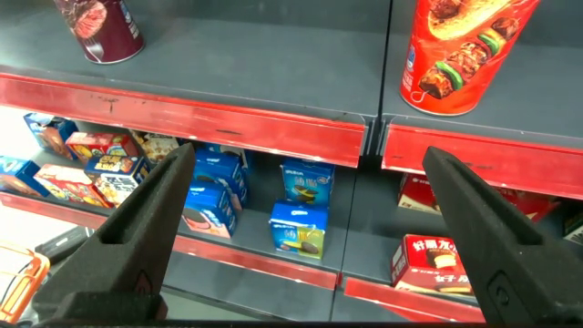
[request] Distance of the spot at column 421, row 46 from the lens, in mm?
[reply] 224
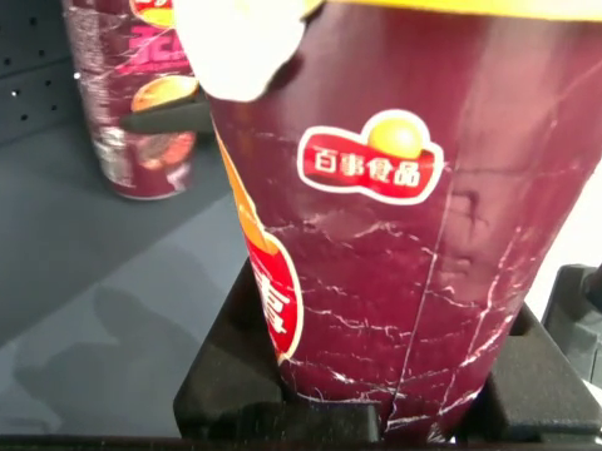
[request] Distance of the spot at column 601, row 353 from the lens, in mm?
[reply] 433
